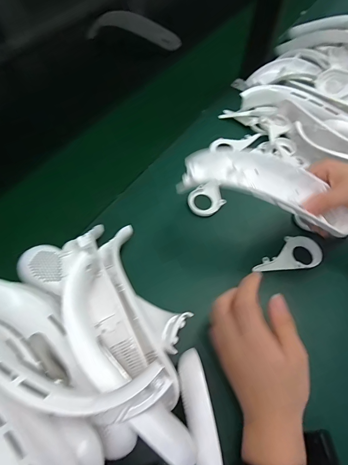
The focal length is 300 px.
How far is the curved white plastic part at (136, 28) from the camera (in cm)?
65.6
